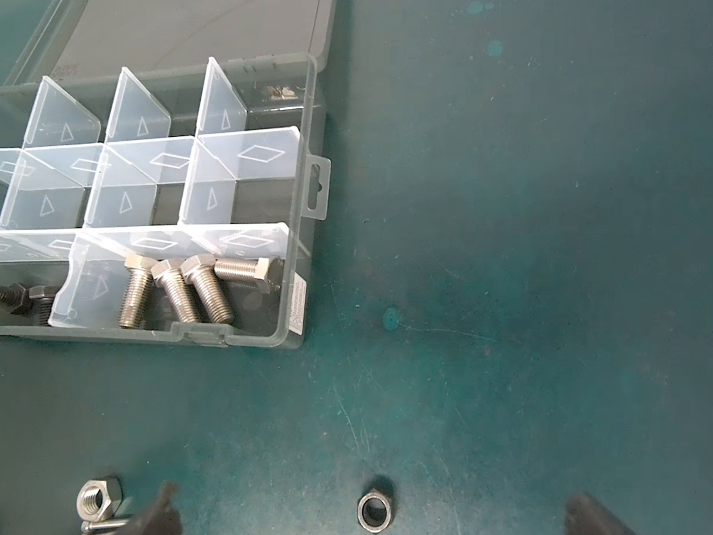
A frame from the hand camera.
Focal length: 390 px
<question>Drag the dark grey plastic organizer case at (155,162) horizontally toward the nearest side edge of the frame. Which of its sides is at the front, right or left?</question>
<answer>left</answer>
<question>If you stood behind the camera looking the way it points, which hand would be on the side of the dark grey plastic organizer case at (155,162): left or right?</question>
<answer>left</answer>
